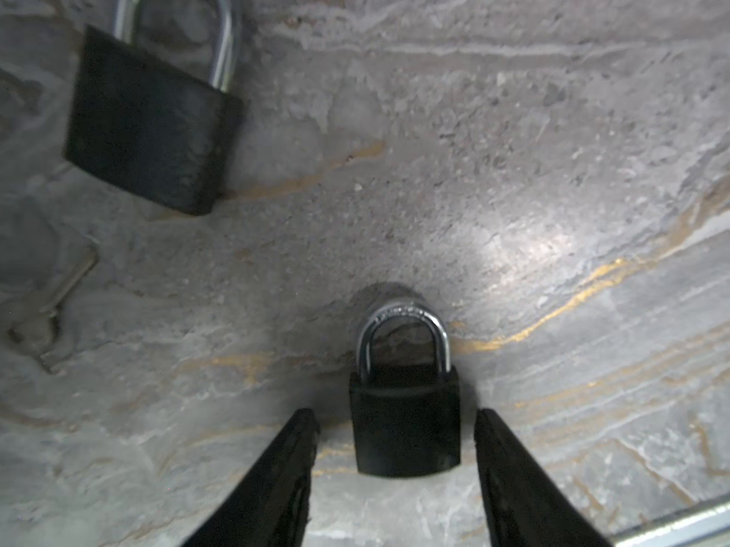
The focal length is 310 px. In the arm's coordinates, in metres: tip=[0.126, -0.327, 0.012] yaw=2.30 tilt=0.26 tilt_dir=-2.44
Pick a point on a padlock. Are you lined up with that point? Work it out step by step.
Padlock: pixel (153, 120)
Going straight down, the gripper lands at: (393, 433)
Gap right in the image ≈ -0.053 m
Gap up in the image ≈ 0.082 m
Image right, in the arm's axes = (cos(yaw), sin(yaw)) = (cos(2.30), sin(2.30)) = (-0.666, 0.746)
Image up, in the arm's axes = (-sin(yaw), cos(yaw)) = (-0.746, -0.666)
Move = gap right × image right + gap up × image up = -0.053 × (-0.666, 0.746) + 0.082 × (-0.746, -0.666) = (-0.026, -0.094) m
New position = tip + move = (0.126, -0.327) + (-0.026, -0.094) = (0.100, -0.421) m
Length of the move = √((-0.026)² + (-0.094)²) = 0.098 m
Lined up (within 0.02 m)? 0.098 ≥ 0.02, so no
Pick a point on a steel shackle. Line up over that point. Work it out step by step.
Steel shackle: pixel (122, 31)
Going straight down, the gripper lands at: (393, 433)
Gap right in the image ≈ -0.060 m
Gap up in the image ≈ 0.101 m
Image right, in the arm's axes = (cos(yaw), sin(yaw)) = (cos(2.30), sin(2.30)) = (-0.666, 0.746)
Image up, in the arm's axes = (-sin(yaw), cos(yaw)) = (-0.746, -0.666)
Move = gap right × image right + gap up × image up = -0.060 × (-0.666, 0.746) + 0.101 × (-0.746, -0.666) = (-0.035, -0.112) m
New position = tip + move = (0.126, -0.327) + (-0.035, -0.112) = (0.091, -0.439) m
Length of the move = √((-0.035)² + (-0.112)²) = 0.117 m
Lined up before the move (within 0.02 m)? 0.117 ≥ 0.02, so no
